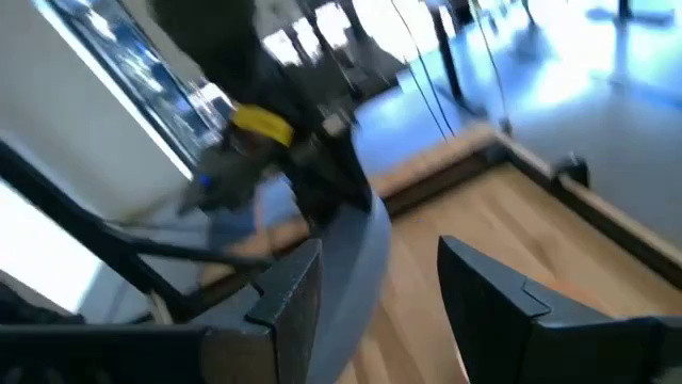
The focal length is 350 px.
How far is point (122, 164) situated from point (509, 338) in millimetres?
3859

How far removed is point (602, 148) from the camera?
1.739 m

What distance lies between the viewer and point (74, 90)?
2931 mm

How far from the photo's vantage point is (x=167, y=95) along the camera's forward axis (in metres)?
3.253

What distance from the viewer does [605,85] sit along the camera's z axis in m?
2.108

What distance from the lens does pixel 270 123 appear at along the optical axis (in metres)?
0.279

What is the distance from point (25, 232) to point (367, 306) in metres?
3.271

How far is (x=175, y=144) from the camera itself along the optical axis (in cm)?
345.9

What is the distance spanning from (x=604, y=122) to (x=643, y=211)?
70.0 centimetres

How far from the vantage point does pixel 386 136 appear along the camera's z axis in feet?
9.071

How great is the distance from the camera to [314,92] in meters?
0.262

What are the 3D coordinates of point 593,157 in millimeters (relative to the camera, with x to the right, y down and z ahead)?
(1233, -176, 1724)

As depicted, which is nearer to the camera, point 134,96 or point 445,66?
point 445,66

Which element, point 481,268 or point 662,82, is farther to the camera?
point 662,82

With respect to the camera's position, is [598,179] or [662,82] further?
[662,82]

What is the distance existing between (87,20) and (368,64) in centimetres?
312.8

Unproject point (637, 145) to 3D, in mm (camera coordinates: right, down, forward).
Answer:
(1408, -227, 1661)
